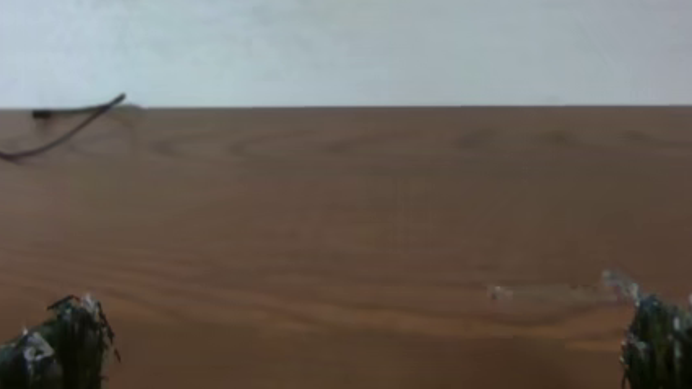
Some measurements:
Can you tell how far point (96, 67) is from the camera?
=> It's about 66.1cm away.
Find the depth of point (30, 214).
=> Estimated at 48.5cm.
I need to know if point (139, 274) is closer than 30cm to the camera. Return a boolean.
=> False
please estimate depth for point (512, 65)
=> That's 56.5cm.
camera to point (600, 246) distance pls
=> I'd estimate 38.3cm.
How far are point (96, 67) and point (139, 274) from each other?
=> About 37.8cm apart.
